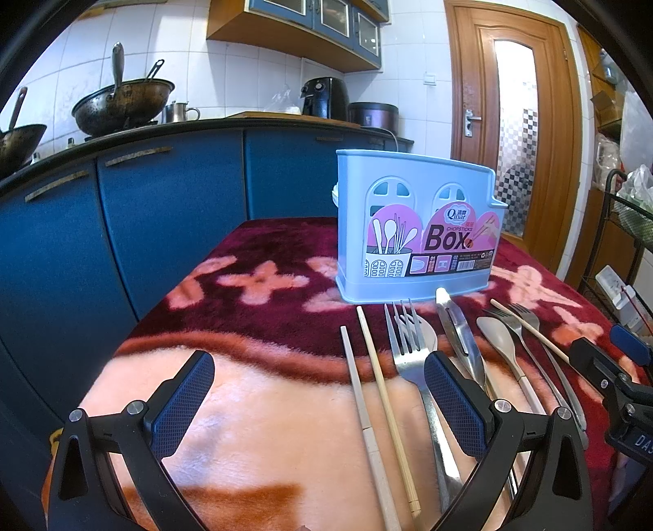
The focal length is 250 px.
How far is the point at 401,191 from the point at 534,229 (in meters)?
1.547

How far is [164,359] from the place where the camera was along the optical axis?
0.153 m

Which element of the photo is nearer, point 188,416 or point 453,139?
point 188,416

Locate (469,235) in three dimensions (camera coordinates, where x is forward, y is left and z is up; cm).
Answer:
(21.6, -14.6, 4.4)

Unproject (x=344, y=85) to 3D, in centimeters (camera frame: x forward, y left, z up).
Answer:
(99.3, -11.6, 97.8)

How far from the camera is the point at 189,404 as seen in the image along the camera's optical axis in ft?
0.262

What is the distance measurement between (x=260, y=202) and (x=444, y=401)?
2.276 feet

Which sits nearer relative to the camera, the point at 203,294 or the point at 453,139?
the point at 203,294

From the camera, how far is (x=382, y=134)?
41.91 inches

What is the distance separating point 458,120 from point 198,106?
1.406m

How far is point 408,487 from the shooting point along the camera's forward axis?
0.083 m

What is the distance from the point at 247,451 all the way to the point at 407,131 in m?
1.744

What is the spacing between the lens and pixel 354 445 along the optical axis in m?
0.109

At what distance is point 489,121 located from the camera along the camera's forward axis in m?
1.013

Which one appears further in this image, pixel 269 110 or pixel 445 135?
pixel 445 135

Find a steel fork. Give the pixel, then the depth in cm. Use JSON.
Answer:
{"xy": [408, 351], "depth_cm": 16.5}

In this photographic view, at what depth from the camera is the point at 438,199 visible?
19.6 cm

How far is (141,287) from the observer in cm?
46.8
